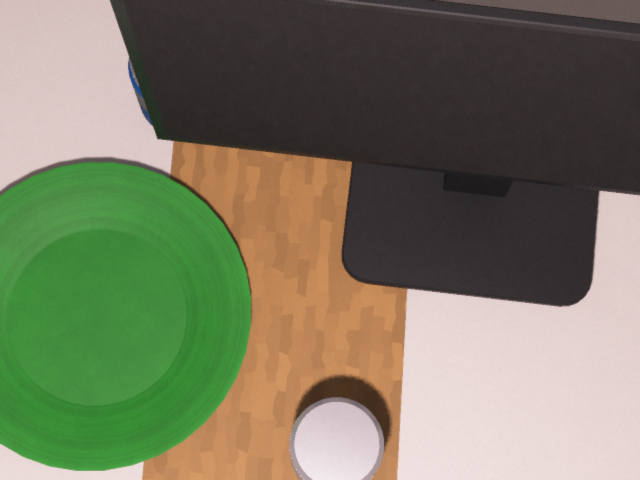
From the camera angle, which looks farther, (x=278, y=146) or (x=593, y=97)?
(x=278, y=146)

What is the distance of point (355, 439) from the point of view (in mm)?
1118

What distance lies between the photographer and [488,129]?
1056 millimetres

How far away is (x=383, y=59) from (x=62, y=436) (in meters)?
0.471

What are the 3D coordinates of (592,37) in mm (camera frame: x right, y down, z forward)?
(164, -122, 862)

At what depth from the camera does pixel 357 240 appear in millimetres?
1256

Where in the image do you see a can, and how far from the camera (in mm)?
(336, 441), 1117 mm

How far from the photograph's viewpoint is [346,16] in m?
0.876

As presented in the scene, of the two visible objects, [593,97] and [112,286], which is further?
[112,286]

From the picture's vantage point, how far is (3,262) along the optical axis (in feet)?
4.101

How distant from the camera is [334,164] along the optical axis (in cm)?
128.2

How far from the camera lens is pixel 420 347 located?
1247 mm

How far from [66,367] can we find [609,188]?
482 mm

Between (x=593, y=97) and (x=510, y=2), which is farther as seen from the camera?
(x=510, y=2)

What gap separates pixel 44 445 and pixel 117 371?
8.7 cm

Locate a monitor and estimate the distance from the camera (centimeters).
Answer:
(419, 114), 104.1 centimeters

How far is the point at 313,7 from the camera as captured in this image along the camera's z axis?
0.868 m

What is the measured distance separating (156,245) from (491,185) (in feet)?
0.972

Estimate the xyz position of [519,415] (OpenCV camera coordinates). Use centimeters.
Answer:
(17.1, 15.1, 123.5)
